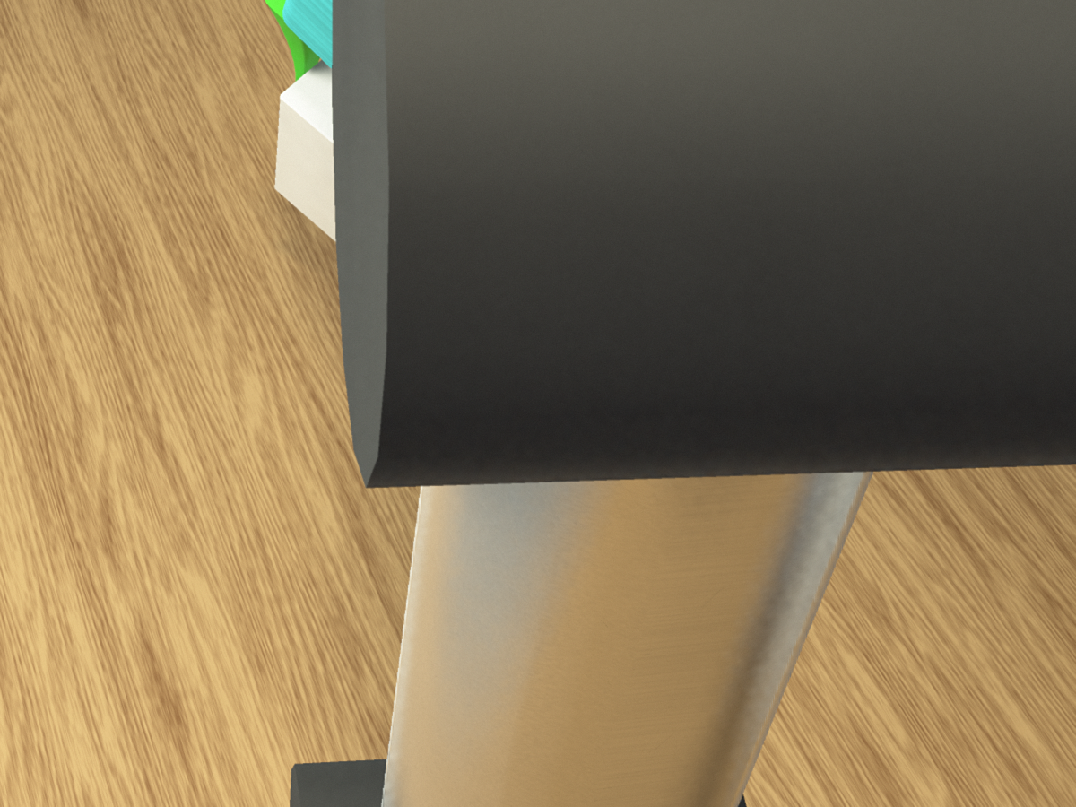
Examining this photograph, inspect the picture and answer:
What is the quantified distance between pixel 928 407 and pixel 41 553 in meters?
0.68

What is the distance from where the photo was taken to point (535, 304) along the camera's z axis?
30.9 centimetres

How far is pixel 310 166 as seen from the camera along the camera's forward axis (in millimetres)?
1037

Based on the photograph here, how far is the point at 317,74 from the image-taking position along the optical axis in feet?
3.33

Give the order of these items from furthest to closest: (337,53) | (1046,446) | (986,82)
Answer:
1. (337,53)
2. (1046,446)
3. (986,82)

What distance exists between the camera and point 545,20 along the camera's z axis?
0.30m

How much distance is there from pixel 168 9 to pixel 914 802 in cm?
68.3

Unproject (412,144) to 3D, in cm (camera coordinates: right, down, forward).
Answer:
(-1.6, -3.3, 29.9)

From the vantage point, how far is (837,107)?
12.10 inches

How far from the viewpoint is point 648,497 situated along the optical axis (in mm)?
369

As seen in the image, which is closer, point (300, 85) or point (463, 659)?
point (463, 659)

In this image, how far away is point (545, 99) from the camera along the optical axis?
30.1 centimetres

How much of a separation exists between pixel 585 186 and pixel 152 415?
75.9 cm

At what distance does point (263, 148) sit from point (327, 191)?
0.623ft

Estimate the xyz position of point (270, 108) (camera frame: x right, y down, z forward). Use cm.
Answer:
(-14.5, -16.0, 125.5)

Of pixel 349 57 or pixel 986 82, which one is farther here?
pixel 349 57

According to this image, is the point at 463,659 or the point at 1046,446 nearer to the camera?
the point at 1046,446

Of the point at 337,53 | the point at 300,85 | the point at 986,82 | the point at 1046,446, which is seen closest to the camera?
the point at 986,82

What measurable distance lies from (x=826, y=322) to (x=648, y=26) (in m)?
0.05

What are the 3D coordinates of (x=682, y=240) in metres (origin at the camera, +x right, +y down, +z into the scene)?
(0.019, -0.022, 0.308)

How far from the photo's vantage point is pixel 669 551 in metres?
0.38

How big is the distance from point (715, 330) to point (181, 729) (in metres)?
0.61

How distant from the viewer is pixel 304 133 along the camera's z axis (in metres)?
1.02
